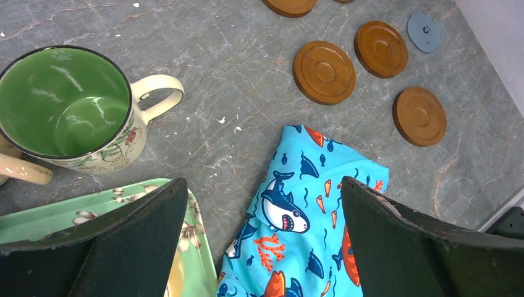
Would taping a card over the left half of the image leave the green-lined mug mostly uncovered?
No
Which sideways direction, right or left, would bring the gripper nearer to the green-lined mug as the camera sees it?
Left
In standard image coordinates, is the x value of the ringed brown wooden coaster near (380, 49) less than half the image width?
No
